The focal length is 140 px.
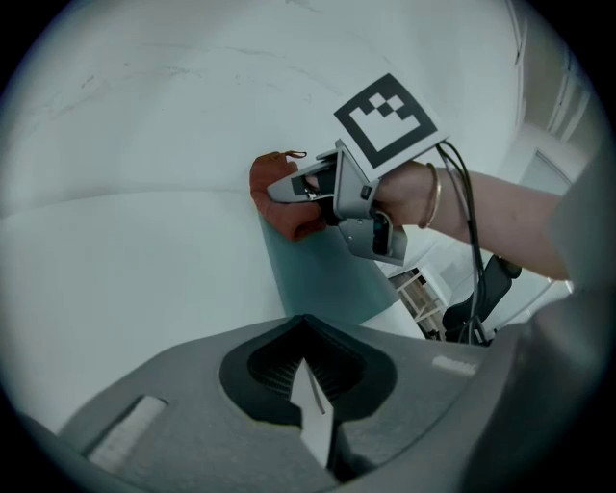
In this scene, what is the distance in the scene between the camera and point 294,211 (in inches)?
6.44

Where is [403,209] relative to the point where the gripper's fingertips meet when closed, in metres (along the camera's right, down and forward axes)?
(0.081, -0.086, 0.009)

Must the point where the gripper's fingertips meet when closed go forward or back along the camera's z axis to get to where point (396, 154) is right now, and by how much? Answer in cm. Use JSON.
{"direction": "back", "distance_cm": 3.0}

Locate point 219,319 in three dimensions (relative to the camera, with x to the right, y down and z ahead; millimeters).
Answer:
(-69, 59, 96)

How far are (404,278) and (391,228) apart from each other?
5.833ft

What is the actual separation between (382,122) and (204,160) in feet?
0.76

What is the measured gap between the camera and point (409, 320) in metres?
0.17

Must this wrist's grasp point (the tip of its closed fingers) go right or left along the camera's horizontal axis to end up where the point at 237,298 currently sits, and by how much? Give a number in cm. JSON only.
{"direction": "left", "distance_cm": 6.8}

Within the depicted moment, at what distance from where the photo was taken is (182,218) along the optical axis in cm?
14.6

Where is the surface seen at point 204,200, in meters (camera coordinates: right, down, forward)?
(-0.152, -0.065, 0.184)

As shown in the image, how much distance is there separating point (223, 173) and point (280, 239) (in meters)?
0.15

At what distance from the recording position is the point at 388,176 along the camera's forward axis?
0.336 ft

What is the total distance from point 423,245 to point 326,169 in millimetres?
1344

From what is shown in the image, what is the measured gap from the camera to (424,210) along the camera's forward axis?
0.351ft

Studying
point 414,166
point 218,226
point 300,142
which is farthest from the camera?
point 300,142

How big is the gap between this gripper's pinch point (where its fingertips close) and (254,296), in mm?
57

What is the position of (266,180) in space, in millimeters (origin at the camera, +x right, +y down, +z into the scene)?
(-57, -88, 187)

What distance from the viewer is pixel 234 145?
17.9 cm

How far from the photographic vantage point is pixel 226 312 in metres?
0.10

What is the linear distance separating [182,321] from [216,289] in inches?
1.50

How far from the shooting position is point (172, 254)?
0.368 feet

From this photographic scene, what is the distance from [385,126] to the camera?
7.4cm

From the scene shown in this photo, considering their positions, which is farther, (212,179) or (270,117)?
(212,179)

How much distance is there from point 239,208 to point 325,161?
5.65 inches

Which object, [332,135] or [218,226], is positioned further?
[332,135]

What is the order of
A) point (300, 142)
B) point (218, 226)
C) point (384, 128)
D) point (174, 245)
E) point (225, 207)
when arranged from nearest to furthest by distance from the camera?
point (384, 128) < point (174, 245) < point (218, 226) < point (225, 207) < point (300, 142)

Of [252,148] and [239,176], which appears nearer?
[252,148]
